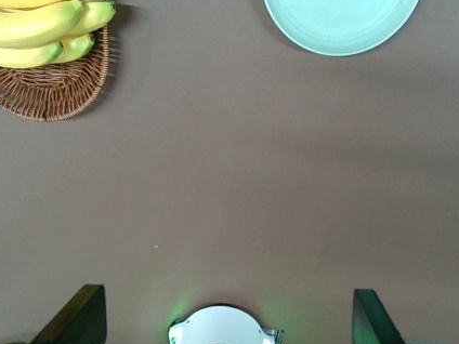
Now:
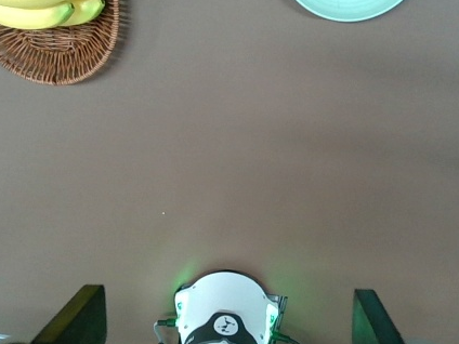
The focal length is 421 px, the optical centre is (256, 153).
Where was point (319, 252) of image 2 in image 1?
[316, 285]
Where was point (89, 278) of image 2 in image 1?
hidden
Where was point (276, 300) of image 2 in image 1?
[273, 333]
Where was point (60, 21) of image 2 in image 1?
[49, 59]
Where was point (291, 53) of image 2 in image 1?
[283, 87]
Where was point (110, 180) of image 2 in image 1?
[102, 214]
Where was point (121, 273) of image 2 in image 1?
[114, 307]
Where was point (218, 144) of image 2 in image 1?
[210, 177]
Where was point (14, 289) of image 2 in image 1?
[5, 324]
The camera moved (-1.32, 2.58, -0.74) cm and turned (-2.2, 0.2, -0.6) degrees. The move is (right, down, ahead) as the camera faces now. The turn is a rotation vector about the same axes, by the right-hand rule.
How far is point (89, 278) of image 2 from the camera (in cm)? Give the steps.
In image 1: hidden, so can't triangulate
Depth by eye ≈ 75.6 cm
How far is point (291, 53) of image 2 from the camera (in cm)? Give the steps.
In image 1: (283, 87)
Lens distortion: small
Corrected for the turn = (283, 87) rotated by (2.2, -0.2, 0.6) degrees = (282, 71)
Shift in y = 71 − 53 = 18 px
Pixels from centre = 71 − 153 = -82 px
Depth = (focal length × move down − pixels from centre × move ahead) ÷ shift = (421 × 2.58 − (-82) × (-0.74)) ÷ 18 = (1086.18 − 60.68) ÷ 18 = 1025.5 ÷ 18 = 57.0 cm
